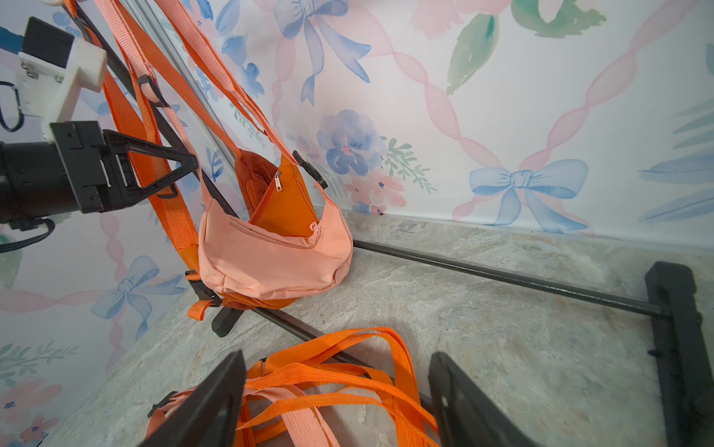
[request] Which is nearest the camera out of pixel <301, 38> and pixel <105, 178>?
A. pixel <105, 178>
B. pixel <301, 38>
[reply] A
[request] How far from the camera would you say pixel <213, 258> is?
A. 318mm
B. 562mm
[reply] A
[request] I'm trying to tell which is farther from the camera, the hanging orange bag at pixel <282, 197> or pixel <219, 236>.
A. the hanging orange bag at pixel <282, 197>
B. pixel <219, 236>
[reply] A
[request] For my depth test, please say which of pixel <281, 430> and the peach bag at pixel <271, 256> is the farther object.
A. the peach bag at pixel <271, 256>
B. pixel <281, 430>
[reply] A
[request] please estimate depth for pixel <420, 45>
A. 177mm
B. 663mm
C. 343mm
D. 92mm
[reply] C
